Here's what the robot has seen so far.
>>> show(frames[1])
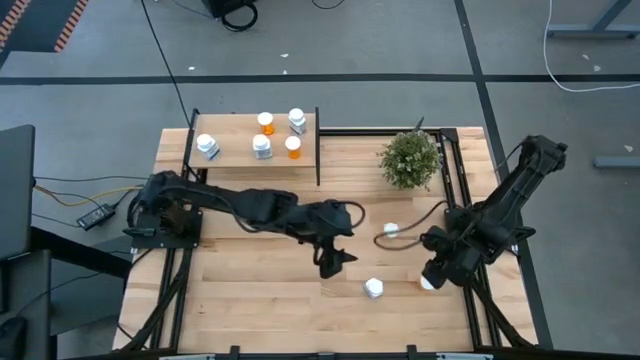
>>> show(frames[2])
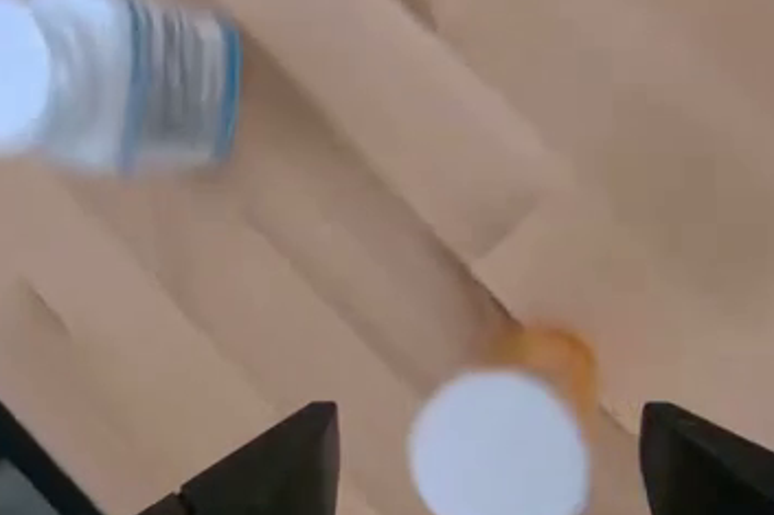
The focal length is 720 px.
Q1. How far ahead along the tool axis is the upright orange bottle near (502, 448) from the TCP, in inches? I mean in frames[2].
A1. 2.1

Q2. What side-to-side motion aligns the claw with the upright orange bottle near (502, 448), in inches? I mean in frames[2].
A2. right: 0.3

